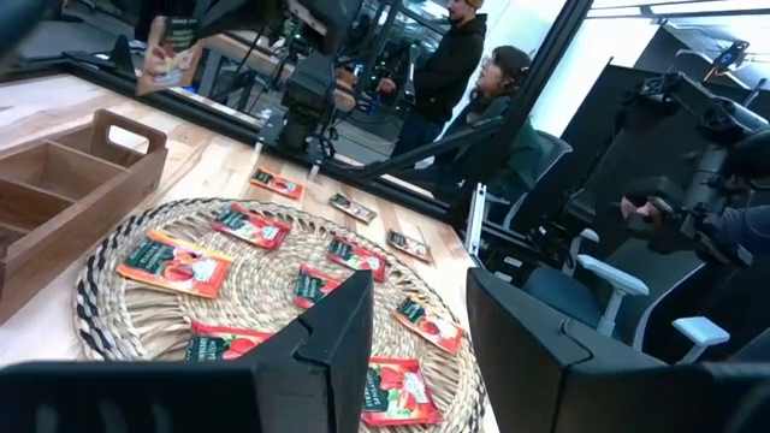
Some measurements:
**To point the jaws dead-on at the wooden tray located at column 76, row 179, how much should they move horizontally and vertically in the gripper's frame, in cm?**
29.4 cm left / 3.0 cm down

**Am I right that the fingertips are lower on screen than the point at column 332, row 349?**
no

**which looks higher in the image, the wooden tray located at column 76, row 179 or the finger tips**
the wooden tray located at column 76, row 179

